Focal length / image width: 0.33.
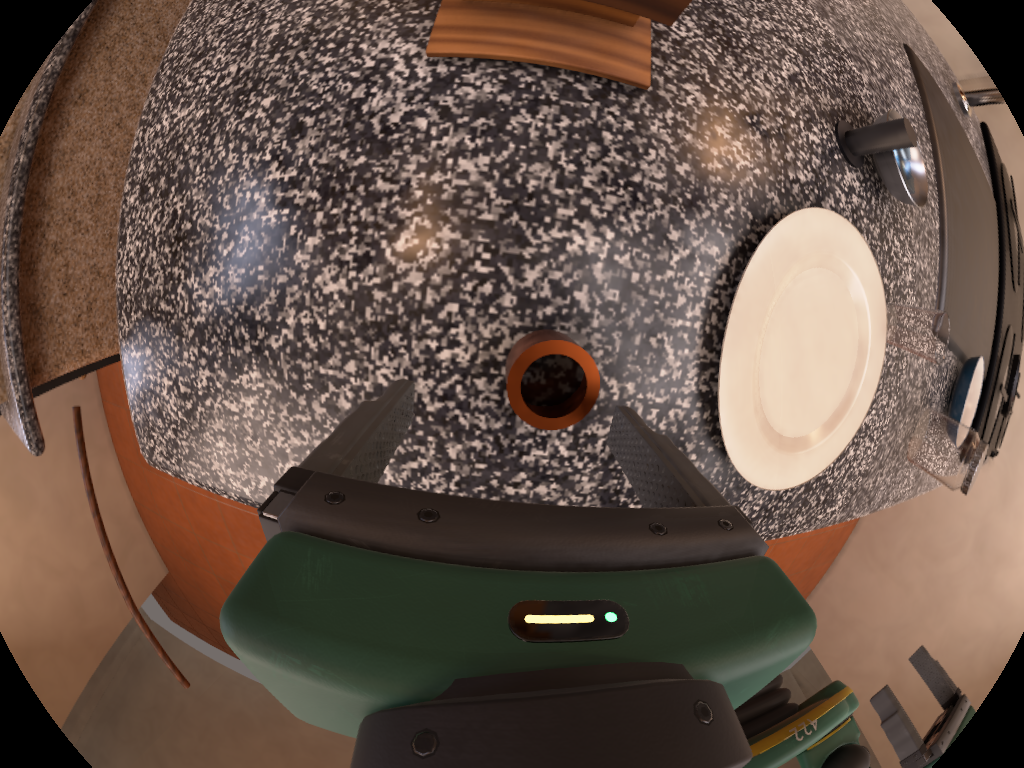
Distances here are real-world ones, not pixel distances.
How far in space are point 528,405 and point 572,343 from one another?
66mm

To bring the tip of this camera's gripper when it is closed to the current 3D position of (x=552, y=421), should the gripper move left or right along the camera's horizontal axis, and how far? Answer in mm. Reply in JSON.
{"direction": "right", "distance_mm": 23}

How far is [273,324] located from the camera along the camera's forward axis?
0.219 m

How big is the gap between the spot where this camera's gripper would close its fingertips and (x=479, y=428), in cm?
7.2

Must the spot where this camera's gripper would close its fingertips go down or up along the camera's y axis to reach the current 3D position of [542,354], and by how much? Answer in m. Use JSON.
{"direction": "up", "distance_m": 0.033}

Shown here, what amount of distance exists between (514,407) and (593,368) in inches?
2.05

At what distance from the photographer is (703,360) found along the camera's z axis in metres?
0.240

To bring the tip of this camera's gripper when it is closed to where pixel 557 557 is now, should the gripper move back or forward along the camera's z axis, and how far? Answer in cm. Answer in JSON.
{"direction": "back", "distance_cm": 12.7}

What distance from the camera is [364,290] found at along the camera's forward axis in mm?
216

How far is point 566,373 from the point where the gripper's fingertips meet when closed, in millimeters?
70

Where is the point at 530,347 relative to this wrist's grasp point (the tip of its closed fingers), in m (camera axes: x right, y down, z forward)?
(0.009, -0.037, 0.007)

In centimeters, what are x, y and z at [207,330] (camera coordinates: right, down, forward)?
(-26.8, -4.7, 21.5)

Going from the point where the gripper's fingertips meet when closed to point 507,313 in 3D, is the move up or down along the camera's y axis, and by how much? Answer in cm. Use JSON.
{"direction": "up", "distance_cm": 6.3}

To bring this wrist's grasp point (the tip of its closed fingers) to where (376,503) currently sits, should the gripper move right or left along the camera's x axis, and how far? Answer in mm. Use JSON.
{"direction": "left", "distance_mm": 30}

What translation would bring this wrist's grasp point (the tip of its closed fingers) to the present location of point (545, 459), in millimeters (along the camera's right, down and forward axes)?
(25, 42, 75)

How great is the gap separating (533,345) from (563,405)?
0.065 m

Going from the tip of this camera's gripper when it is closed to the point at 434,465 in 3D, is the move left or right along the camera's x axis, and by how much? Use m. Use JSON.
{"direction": "left", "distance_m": 0.062}

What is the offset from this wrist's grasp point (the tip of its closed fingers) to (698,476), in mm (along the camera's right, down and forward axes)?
(70, 19, -71)

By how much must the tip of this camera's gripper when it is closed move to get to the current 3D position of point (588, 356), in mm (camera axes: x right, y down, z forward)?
(43, -32, 10)

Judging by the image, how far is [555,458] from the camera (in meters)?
0.260
